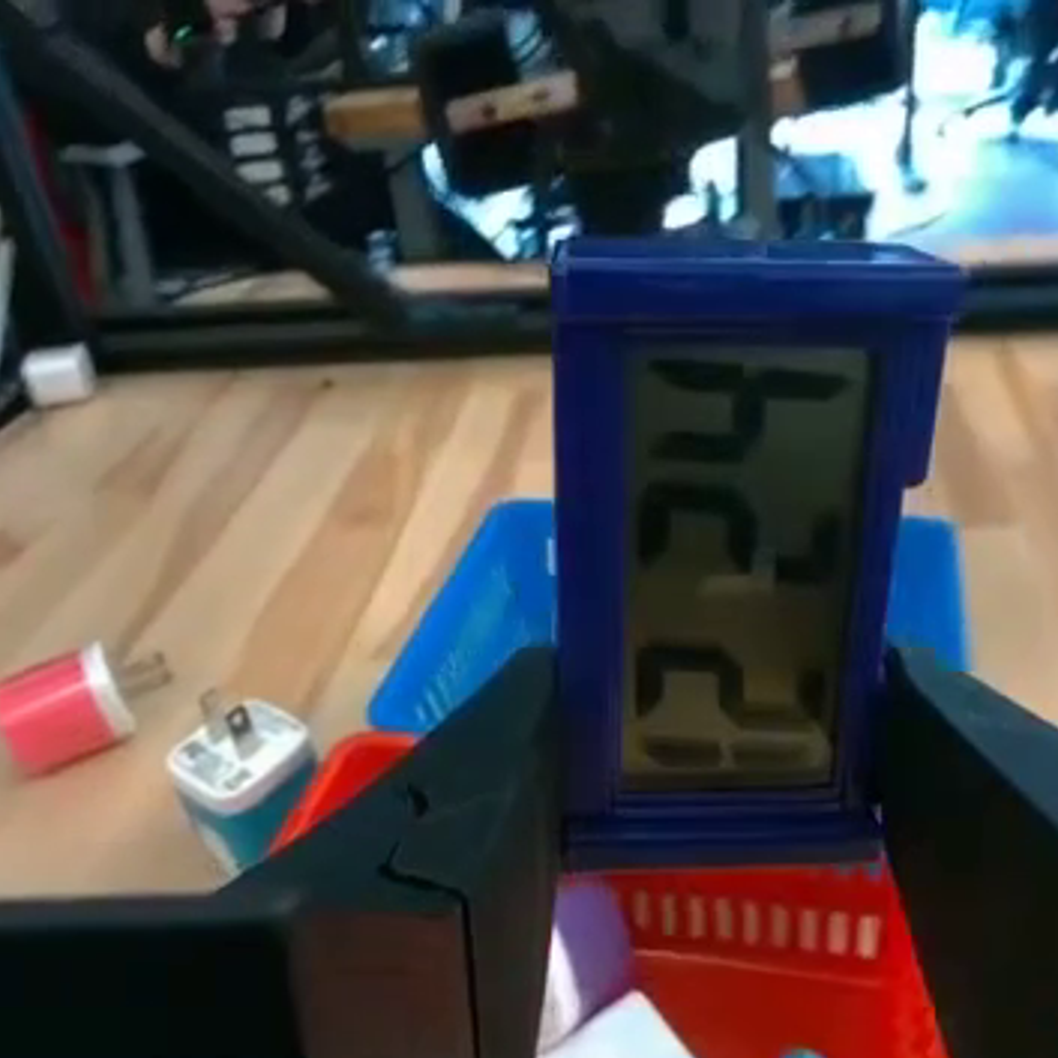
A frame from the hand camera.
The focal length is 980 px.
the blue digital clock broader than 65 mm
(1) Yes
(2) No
(2) No

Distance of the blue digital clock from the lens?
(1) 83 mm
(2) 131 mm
(1) 83 mm

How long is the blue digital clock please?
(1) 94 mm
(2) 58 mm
(2) 58 mm

